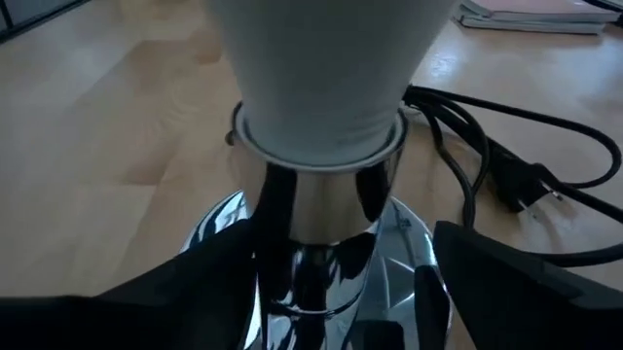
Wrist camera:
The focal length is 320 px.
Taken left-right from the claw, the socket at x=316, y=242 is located 9 millimetres to the left.
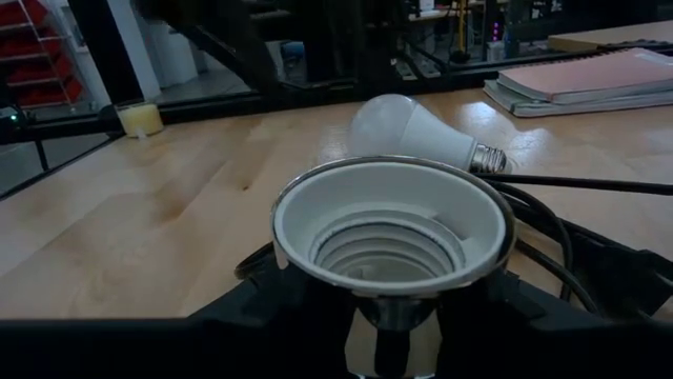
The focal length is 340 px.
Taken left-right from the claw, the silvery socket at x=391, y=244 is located 7 millimetres to the right.
